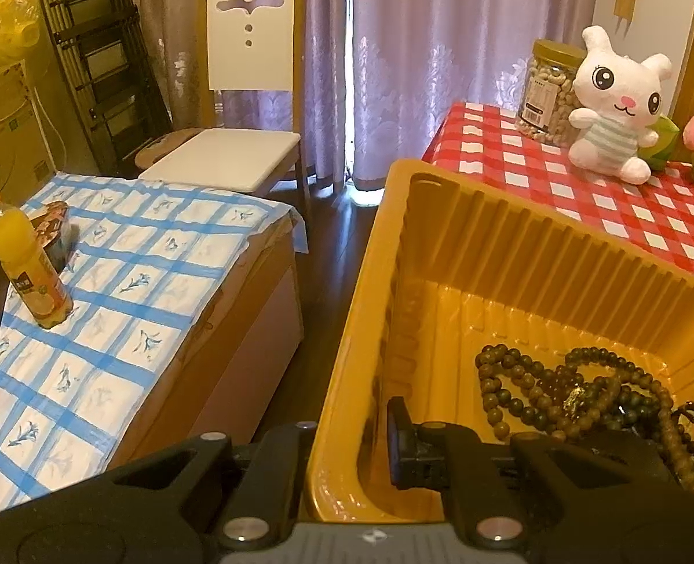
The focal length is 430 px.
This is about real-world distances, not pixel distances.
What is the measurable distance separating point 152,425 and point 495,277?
0.545 meters

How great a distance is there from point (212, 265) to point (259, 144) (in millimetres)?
663

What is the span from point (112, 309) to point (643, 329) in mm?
765

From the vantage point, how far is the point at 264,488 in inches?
2.79

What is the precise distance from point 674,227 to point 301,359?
1008 millimetres

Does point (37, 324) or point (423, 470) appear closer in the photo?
point (423, 470)

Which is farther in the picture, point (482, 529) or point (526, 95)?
point (526, 95)

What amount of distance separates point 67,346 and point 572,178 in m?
0.806

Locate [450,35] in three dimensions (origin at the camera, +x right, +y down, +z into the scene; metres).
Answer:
(0.340, -0.850, 1.277)

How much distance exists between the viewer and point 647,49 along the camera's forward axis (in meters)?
0.599

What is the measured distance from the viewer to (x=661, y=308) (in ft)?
0.804

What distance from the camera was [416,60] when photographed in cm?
137.4

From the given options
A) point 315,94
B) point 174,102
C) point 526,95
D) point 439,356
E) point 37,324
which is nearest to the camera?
point 439,356

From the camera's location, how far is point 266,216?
88.0 centimetres

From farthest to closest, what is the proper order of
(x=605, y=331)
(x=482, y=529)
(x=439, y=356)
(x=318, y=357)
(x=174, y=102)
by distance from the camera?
(x=174, y=102)
(x=318, y=357)
(x=605, y=331)
(x=439, y=356)
(x=482, y=529)

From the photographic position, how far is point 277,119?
1.631 meters

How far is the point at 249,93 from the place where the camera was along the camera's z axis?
1.611 meters

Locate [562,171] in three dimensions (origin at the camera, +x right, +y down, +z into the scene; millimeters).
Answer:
(263, -139, 473)

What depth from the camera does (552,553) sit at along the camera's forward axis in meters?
0.047

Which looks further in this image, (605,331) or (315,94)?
(315,94)

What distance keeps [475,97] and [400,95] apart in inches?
10.84

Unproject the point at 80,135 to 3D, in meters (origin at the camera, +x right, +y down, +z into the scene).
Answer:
(-1.090, -0.599, 1.442)

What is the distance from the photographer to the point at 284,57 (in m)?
1.211
